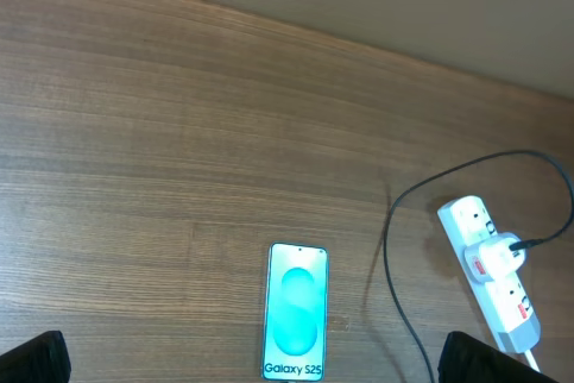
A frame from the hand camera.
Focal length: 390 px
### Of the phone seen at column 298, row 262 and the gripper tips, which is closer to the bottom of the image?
The gripper tips.

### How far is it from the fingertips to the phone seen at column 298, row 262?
Roughly 13.6 inches.

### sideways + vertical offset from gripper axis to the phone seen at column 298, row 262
1.8 inches to the right, 6.6 inches down.

